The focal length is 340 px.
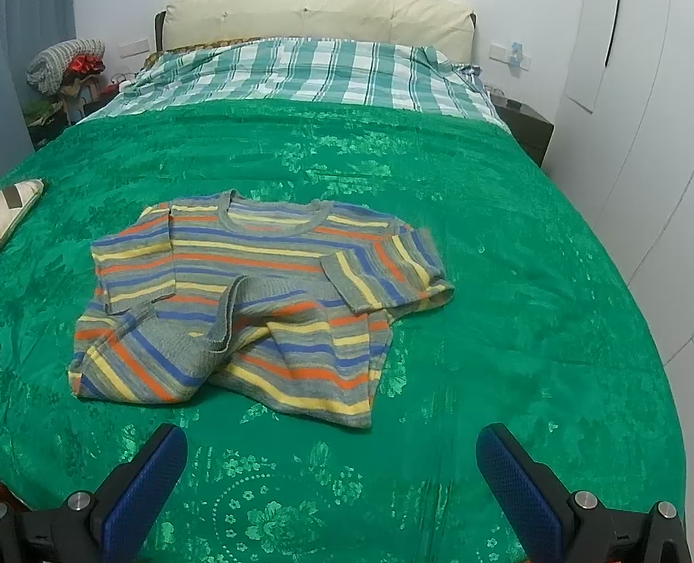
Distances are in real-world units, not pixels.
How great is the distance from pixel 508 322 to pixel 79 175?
0.946 metres

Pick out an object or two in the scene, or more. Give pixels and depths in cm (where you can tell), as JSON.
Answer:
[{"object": "green bedspread", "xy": [519, 279], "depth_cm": 44.7}, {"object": "green-and-white checked sheet", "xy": [314, 74], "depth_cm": 127.4}, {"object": "shiny green floral-patterned blanket", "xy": [490, 279], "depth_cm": 44.3}, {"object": "cream padded headboard", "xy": [314, 14]}]

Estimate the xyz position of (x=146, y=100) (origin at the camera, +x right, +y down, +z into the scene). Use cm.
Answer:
(-87.4, -85.9, 120.2)

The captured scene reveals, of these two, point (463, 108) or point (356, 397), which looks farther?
point (463, 108)

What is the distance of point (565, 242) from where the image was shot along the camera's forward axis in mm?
521

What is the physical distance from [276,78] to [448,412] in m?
1.426

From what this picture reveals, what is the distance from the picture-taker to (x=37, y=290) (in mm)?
359

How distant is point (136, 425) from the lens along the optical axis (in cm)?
25.5

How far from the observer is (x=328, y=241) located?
462 mm

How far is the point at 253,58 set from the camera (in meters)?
1.277

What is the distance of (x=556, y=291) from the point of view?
17.07 inches

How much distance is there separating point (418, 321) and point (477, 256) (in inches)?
6.57

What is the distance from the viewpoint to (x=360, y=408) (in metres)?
0.273

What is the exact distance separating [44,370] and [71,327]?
6.7 centimetres

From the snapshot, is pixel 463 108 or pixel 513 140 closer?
pixel 513 140

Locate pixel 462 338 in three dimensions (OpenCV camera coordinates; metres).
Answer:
(0.130, 0.061, 0.365)

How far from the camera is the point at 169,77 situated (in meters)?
1.268

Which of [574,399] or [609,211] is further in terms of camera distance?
[609,211]
